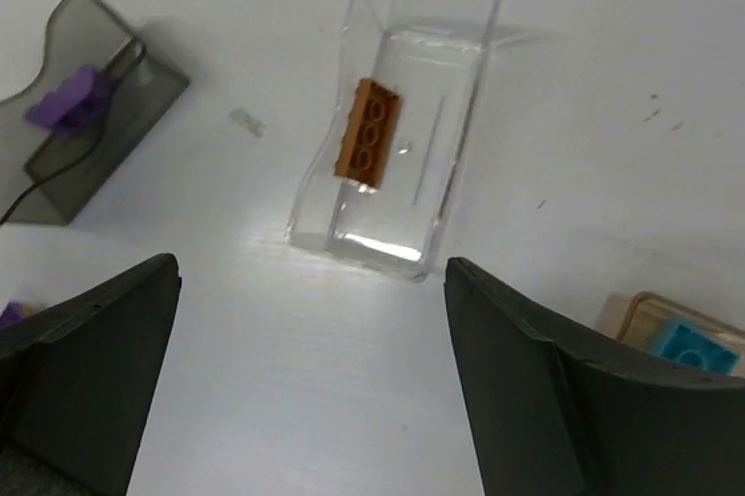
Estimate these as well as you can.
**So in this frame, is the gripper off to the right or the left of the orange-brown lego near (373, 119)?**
left

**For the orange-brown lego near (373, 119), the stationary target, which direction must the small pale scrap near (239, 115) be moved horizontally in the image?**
right

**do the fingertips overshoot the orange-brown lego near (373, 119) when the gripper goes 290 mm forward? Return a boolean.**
true

